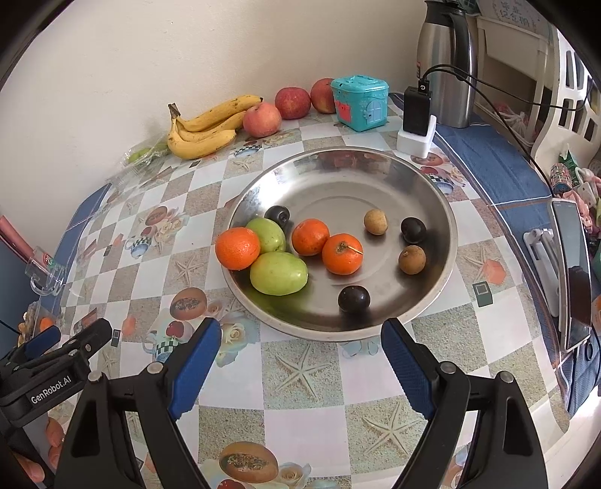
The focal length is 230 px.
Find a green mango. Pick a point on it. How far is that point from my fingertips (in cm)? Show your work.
Where the fingertips would meet: at (301, 322), depth ≈ 12.9 cm
Green mango: at (278, 272), depth ≈ 19.1 cm
Ahead = object depth − fingertip depth = 19.1 − 12.9 = 6.2 cm
Right of the fingertips ≈ -1.8 cm
Down from the fingertips ≈ -2.5 cm
Straight-line distance = √(ahead² + right² + down²) = √(6.2² + (-1.8)² + (-2.5)²) = 6.9 cm
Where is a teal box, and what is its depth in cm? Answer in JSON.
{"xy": [360, 96], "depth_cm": 28.1}
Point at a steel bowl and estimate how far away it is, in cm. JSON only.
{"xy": [334, 186], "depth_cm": 27.9}
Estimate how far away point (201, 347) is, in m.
0.09
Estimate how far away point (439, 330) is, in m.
0.17
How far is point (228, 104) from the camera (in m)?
0.38
